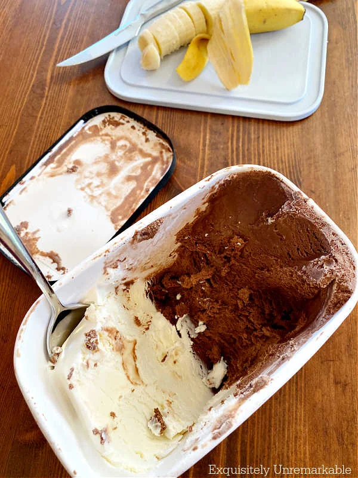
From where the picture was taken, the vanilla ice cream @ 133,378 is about 39 centimetres away.
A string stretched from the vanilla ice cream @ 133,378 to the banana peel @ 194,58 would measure 30 centimetres.
